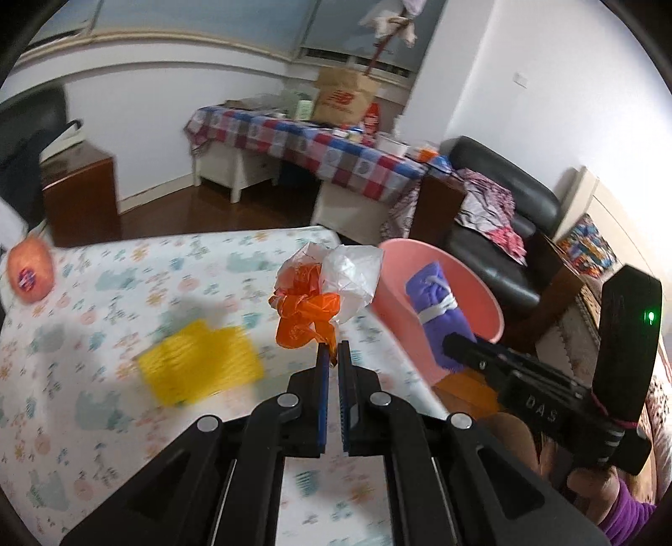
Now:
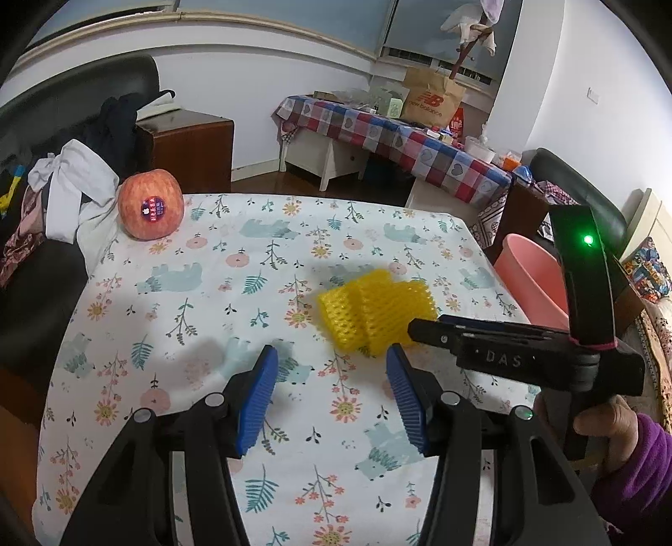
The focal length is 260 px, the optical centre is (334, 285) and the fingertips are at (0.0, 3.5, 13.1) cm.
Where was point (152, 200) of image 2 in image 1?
[24, 271]
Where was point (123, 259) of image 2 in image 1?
[17, 324]
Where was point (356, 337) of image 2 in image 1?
[167, 388]
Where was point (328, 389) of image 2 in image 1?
[144, 437]
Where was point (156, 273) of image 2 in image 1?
[36, 336]
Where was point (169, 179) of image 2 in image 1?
[37, 247]
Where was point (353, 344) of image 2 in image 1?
[166, 395]
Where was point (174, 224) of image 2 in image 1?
[48, 286]
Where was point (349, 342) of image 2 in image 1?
[162, 393]
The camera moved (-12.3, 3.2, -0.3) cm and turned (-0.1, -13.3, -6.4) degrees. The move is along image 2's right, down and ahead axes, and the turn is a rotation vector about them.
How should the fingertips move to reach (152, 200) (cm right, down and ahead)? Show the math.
Same point in image 1: (24, 271)
Lens distortion: too large to triangulate
Estimated depth ≈ 19.7 cm
Right of the camera ≈ -17.7 cm
Down from the camera ≈ -8.3 cm
From the fingertips = (right, down, depth) - fingertips = (-17.7, -8.3, 19.7) - (0.0, 3.5, 13.1) = (-17.7, -11.8, 6.6) cm
Between the fingers? no
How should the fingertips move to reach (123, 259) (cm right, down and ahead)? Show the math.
Same point in image 1: (17, 324)
Lens distortion: too large to triangulate
Estimated depth ≈ 20.2 cm
Right of the camera ≈ -21.8 cm
Down from the camera ≈ -2.7 cm
From the fingertips = (right, down, depth) - fingertips = (-21.8, -2.7, 20.2) - (0.0, 3.5, 13.1) = (-21.8, -6.2, 7.1) cm
Between the fingers? no
